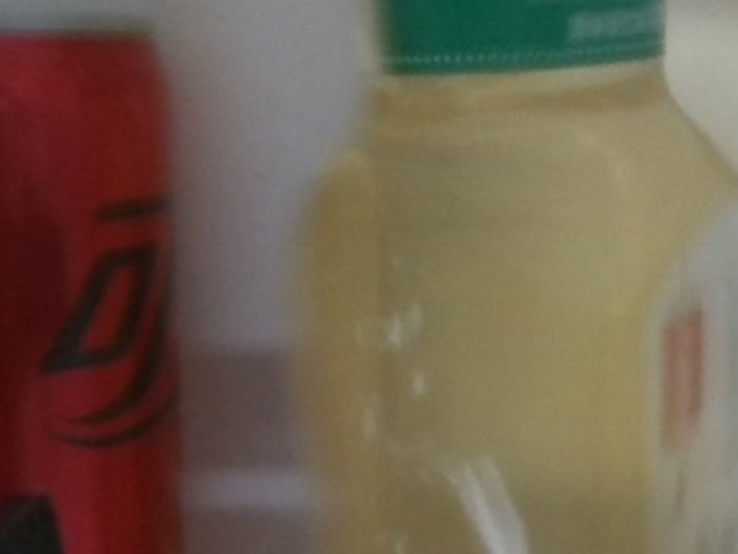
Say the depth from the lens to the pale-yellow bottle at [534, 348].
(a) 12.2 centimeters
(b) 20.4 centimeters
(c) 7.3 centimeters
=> (b)
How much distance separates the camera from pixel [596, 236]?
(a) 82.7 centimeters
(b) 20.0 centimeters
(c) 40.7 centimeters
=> (b)
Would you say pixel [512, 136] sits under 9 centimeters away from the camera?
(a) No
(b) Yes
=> (a)
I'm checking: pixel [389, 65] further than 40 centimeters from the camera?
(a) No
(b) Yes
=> (a)
